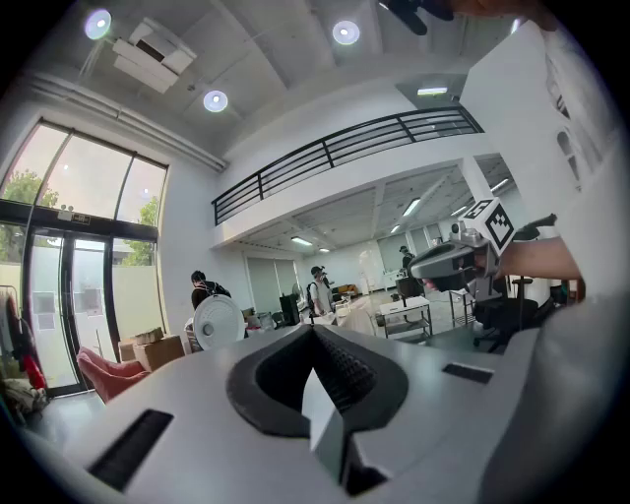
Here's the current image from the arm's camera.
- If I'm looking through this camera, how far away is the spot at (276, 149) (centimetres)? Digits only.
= 295.6
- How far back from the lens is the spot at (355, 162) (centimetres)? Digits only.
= 206.6
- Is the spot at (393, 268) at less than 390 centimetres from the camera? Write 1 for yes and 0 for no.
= 0
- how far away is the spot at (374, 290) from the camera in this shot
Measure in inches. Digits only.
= 255.2
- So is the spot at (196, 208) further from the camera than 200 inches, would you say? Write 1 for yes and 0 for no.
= 0
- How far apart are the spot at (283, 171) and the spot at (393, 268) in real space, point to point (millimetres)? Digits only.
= 6173
